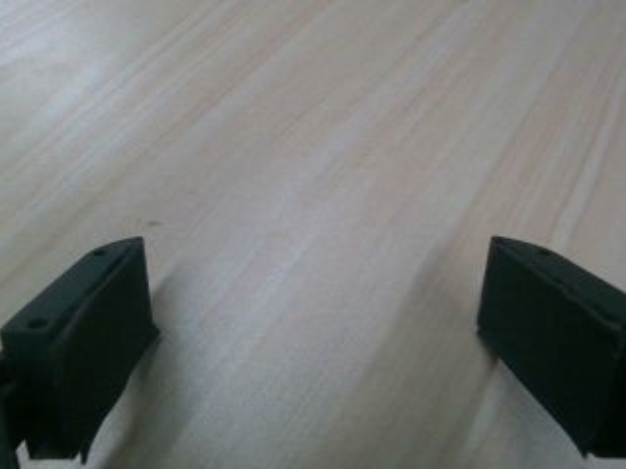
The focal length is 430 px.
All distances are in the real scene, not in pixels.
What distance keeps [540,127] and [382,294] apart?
3.21 inches

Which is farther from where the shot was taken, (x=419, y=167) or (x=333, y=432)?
(x=419, y=167)

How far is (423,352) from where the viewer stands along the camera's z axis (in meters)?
0.10

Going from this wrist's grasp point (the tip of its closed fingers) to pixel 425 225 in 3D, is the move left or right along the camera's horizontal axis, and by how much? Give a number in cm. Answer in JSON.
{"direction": "right", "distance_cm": 3.2}

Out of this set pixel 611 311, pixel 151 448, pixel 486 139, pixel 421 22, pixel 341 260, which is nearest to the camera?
pixel 611 311

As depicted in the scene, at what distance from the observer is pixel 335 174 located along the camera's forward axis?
0.13 m

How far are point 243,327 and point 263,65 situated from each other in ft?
0.31

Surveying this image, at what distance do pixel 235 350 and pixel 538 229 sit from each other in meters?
0.09

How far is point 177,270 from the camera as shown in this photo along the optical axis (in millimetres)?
107

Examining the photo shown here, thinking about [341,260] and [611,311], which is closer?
[611,311]

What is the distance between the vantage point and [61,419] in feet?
0.19

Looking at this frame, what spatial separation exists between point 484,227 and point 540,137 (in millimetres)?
42

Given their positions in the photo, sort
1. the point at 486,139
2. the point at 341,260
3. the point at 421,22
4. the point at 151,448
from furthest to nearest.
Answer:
the point at 421,22, the point at 486,139, the point at 341,260, the point at 151,448

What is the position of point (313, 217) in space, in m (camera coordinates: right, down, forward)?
(0.000, -0.005, 0.119)

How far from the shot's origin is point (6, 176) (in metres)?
0.12

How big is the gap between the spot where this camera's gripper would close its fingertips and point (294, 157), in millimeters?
35

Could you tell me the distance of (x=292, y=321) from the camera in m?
0.10

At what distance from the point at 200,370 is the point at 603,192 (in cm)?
12.5

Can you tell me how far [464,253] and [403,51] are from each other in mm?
81

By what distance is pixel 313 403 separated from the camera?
0.313ft

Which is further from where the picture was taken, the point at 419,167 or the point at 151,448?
the point at 419,167

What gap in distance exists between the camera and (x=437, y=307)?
0.11 metres

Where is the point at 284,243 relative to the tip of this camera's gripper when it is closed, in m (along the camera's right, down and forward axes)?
(-0.007, -0.005, 0.000)

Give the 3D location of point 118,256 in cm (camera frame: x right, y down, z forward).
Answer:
(-3.7, 0.4, 7.7)

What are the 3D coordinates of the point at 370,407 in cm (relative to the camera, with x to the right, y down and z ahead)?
(1.3, 3.9, 9.6)

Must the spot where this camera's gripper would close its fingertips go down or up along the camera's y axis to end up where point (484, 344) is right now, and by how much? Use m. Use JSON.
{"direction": "down", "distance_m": 0.019}

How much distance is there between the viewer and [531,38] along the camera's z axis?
16.6cm
